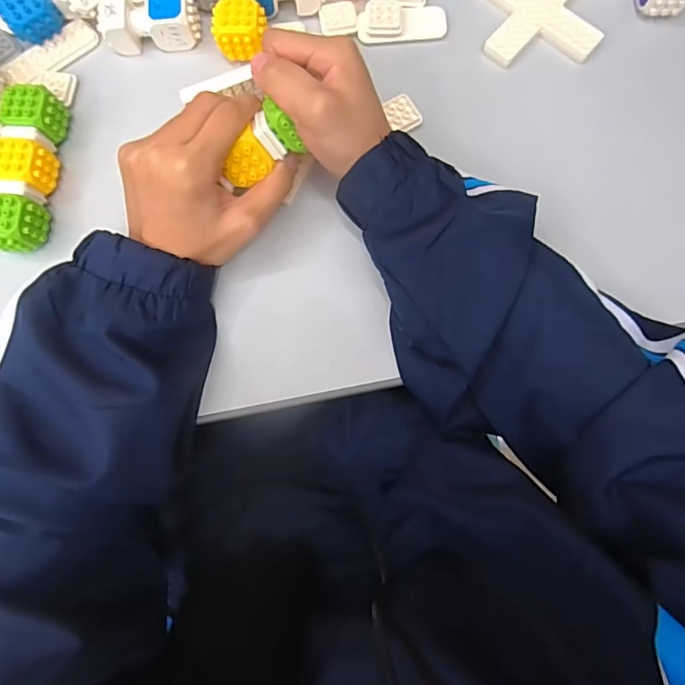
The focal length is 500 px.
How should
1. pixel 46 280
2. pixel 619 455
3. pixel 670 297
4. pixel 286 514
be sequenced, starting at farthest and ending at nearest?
1. pixel 286 514
2. pixel 670 297
3. pixel 46 280
4. pixel 619 455

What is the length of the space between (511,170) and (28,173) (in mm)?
337

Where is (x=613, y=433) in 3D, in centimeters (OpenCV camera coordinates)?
(14.3, 4.7, 26.6)

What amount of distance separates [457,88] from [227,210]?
0.669 ft

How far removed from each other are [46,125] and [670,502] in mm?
442

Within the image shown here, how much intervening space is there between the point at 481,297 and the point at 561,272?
0.05 m

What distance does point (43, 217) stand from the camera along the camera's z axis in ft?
1.12

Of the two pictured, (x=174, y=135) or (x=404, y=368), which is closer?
(x=174, y=135)

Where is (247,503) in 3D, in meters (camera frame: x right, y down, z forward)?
(-0.078, 0.129, 0.420)

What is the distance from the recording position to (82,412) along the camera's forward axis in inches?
11.08

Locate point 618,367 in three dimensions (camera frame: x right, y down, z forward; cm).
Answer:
(15.0, 1.2, 27.2)

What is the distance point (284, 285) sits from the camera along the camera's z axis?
13.67 inches

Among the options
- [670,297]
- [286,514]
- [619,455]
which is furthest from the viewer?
[286,514]

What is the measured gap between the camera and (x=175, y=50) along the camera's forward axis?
0.36 meters

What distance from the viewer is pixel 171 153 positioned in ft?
0.87

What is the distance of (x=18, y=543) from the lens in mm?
276

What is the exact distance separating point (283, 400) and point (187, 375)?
0.217 feet

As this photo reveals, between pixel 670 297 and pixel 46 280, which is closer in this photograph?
pixel 46 280

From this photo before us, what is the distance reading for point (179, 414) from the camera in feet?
1.03

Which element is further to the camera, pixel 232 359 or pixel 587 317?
pixel 232 359

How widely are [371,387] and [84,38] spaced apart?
0.35 meters

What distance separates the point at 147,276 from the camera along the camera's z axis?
29.7cm

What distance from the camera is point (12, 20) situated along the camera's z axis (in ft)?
1.11
